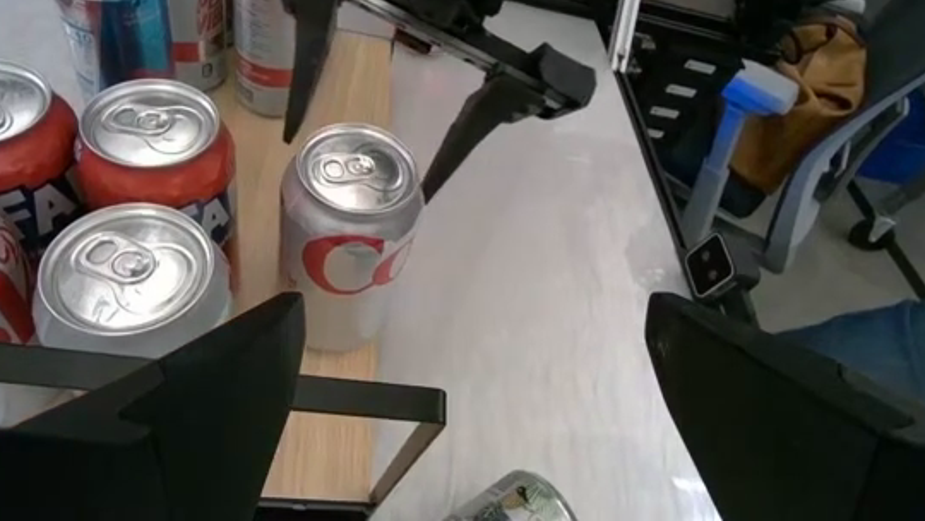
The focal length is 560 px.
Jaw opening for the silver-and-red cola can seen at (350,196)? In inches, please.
2.4 in
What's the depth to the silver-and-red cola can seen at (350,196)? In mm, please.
231 mm
